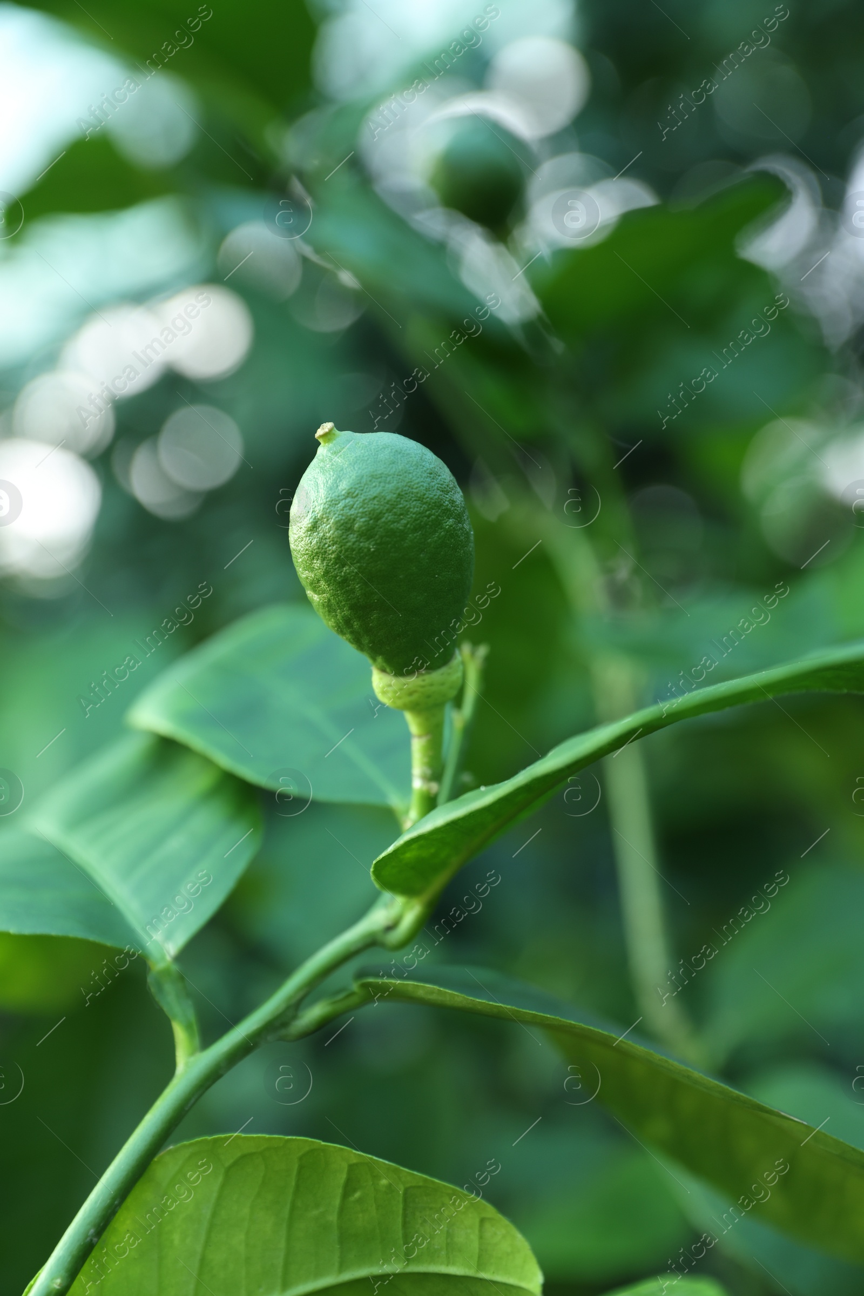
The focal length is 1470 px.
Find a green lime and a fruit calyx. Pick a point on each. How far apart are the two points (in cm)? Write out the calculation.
Green lime: at (385, 547), depth ≈ 16.1 cm
Fruit calyx: at (419, 687), depth ≈ 17.3 cm
Gap across the image ≈ 1.6 cm
Depth gap = 17.3 − 16.1 = 1.2 cm
Distance = √(gap across the image² + depth gap²) = √(1.6² + 1.2²) = 2.0 cm
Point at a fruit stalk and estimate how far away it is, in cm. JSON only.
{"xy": [425, 760], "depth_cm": 18.0}
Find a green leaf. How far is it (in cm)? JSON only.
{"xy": [284, 712], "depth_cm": 23.5}
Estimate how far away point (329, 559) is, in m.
0.16
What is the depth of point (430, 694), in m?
0.17
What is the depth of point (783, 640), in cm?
27.1
